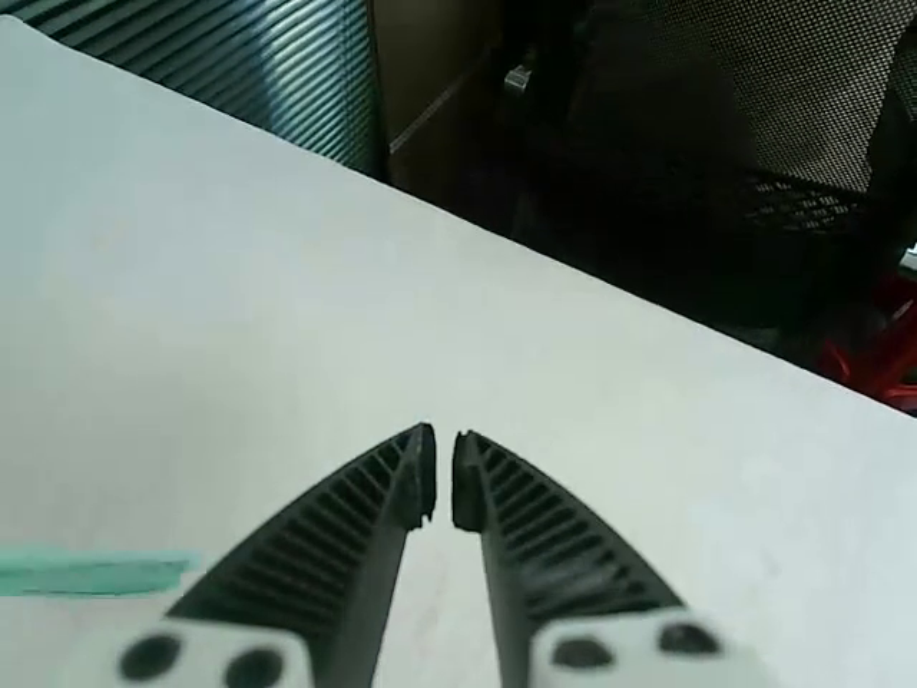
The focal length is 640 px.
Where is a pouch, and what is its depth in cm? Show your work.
Position in the image: (93, 575)
Edge pixels: (98, 596), (99, 554)
Apparent span = √((99 - 98)² + (596 - 554)²) = 42 px
Actual span ≈ 2.0 cm
Depth = focal length × actual span / apparent span = 640 × 2.0 / 42 = 30.5 cm
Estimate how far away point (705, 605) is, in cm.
35.8
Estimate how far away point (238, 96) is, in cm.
97.0
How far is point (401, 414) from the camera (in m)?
0.39
